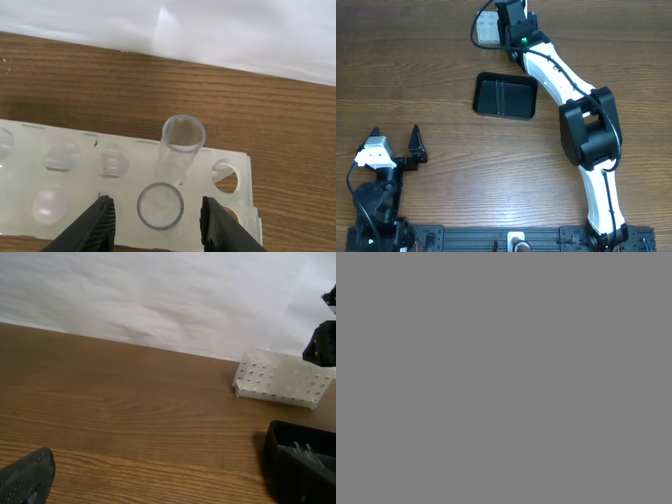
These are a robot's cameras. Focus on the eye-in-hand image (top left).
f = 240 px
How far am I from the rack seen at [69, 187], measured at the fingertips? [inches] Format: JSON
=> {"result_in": 1.9}
